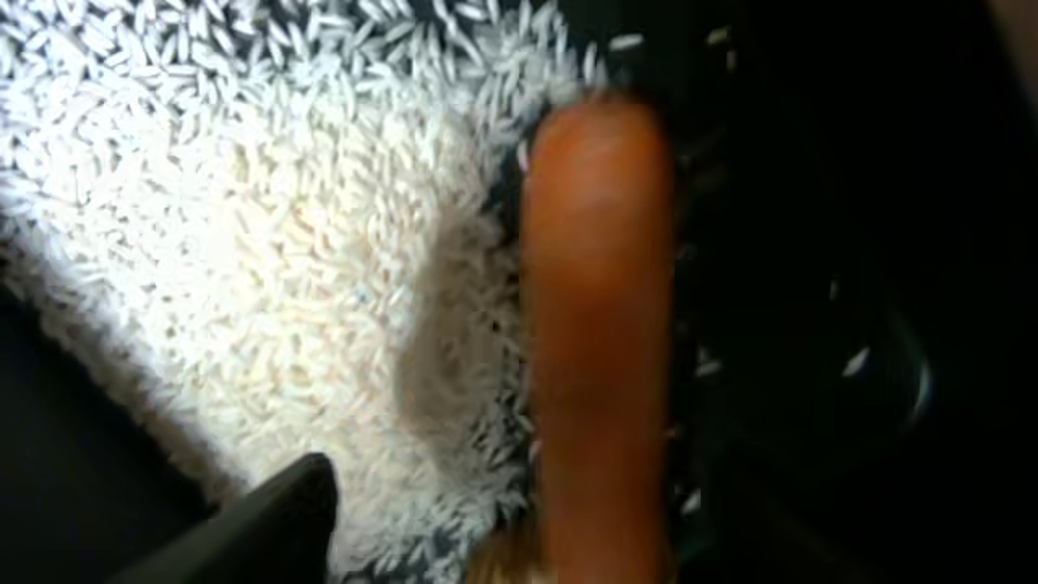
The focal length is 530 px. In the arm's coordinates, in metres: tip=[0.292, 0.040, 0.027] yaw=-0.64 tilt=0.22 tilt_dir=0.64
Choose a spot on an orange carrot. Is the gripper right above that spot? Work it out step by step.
Orange carrot: pixel (592, 339)
Going straight down, the gripper lands at: (510, 404)
Offset right in the image ~ 0.013 m
Offset up in the image ~ 0.024 m
Image right, in the arm's axes = (cos(yaw), sin(yaw)) = (cos(-0.64), sin(-0.64)) = (0.802, -0.597)
Image up, in the arm's axes = (-sin(yaw), cos(yaw)) = (0.597, 0.802)
Move = offset right * image right + offset up * image up = 0.013 * (0.802, -0.597) + 0.024 * (0.597, 0.802) = (0.025, 0.011) m
Goal = tip + move = (0.292, 0.040) + (0.025, 0.011) = (0.317, 0.051) m
Length of the move = sqrt(0.025**2 + 0.011**2) = 0.027 m
Lined up (within 0.02 m)? 0.027 >= 0.02, so no
